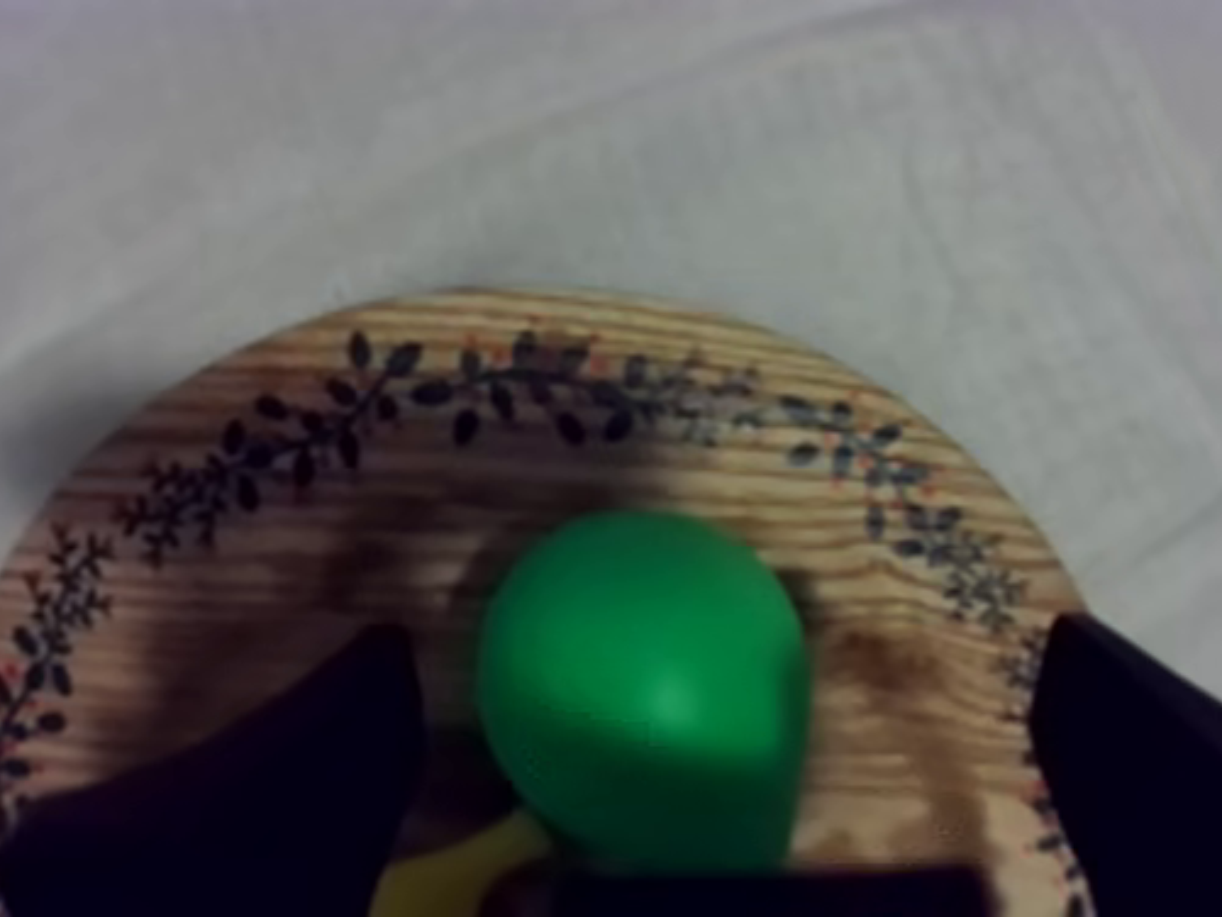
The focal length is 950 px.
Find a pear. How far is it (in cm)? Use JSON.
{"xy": [645, 686], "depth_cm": 15.8}
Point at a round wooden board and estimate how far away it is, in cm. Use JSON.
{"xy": [208, 488], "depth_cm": 19.2}
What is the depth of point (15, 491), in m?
0.186
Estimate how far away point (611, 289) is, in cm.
22.7
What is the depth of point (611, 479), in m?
0.216
